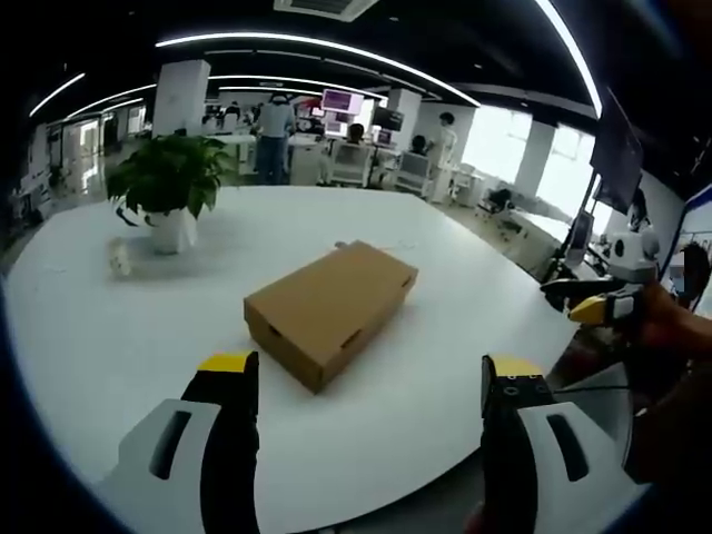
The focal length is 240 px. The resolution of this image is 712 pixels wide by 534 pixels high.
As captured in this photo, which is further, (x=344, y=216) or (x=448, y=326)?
(x=344, y=216)

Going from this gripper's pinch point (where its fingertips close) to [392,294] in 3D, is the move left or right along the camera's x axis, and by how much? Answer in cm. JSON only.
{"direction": "right", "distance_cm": 4.6}

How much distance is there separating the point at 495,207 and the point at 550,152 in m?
1.876

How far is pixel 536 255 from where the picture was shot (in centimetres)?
212.1

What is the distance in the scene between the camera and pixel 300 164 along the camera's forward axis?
305.1 cm

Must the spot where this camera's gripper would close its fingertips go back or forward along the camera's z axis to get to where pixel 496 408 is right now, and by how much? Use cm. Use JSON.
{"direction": "back", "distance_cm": 6.3}

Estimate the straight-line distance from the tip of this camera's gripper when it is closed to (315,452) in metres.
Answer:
0.226

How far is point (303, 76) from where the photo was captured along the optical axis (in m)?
4.974

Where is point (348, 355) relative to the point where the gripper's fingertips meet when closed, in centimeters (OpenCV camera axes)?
(-2.2, 8.9, 19.3)

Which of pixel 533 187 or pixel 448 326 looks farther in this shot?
pixel 533 187

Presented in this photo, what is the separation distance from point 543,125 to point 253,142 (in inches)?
221.66

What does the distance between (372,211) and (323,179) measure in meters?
2.426

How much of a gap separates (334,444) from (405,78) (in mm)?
6750

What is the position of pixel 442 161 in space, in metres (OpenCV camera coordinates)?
(1.171, -1.469, 3.284)

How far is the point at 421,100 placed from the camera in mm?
5844

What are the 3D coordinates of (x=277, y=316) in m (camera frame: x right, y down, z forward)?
(-0.119, 0.079, 0.295)

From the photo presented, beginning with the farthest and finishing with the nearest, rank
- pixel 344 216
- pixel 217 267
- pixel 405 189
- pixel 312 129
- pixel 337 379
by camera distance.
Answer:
pixel 312 129
pixel 405 189
pixel 344 216
pixel 217 267
pixel 337 379

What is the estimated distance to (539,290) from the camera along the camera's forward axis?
0.701 meters

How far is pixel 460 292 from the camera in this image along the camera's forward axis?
597 mm

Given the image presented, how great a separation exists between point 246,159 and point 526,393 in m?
4.052

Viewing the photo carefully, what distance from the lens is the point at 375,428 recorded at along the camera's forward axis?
0.264 m

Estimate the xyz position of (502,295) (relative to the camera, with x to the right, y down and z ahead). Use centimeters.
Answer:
(41.5, 11.5, 62.7)

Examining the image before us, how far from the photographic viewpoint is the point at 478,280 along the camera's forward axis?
26.32 inches

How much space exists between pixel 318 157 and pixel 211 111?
428.6cm

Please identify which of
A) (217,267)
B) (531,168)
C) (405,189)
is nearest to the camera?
(217,267)

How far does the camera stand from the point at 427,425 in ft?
0.905

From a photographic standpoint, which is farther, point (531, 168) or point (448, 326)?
point (531, 168)
